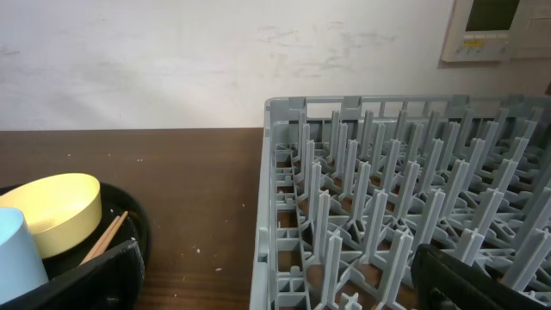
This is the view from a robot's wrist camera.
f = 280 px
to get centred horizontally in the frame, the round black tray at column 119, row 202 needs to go right.
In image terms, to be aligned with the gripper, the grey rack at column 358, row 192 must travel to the left.
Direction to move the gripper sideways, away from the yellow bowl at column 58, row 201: right.
